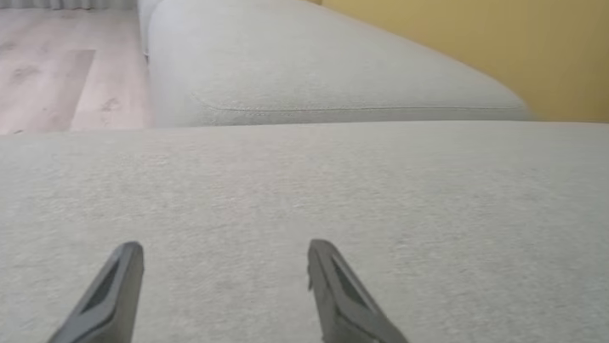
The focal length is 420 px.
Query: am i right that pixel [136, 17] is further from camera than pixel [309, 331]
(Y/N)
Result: Y
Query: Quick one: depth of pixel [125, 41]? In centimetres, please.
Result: 225.3 cm
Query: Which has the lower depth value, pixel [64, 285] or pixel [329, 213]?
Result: pixel [64, 285]
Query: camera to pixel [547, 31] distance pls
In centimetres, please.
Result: 76.1 cm
